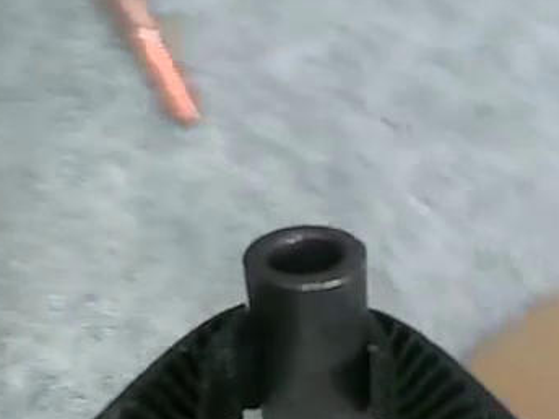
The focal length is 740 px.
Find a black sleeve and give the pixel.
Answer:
[307, 278]

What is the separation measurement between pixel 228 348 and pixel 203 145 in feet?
0.419

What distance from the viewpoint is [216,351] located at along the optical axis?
0.388ft

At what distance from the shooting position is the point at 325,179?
0.831ft

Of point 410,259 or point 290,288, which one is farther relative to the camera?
point 410,259

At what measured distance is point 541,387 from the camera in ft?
0.838

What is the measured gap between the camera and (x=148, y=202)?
241 millimetres

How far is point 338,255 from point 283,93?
122 millimetres

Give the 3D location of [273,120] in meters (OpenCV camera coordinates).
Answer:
(-0.002, -0.029, 0.242)

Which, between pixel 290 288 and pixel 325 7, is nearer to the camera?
pixel 290 288

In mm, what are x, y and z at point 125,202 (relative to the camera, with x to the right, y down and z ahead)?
(-48, -2, 239)

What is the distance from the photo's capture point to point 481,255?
0.278 m

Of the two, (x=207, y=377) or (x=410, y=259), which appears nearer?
(x=207, y=377)

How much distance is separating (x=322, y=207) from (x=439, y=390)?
0.495ft

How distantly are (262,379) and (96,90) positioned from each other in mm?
128

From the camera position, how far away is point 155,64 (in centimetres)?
22.6

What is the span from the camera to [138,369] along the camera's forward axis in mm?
261

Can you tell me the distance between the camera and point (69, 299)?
245 mm
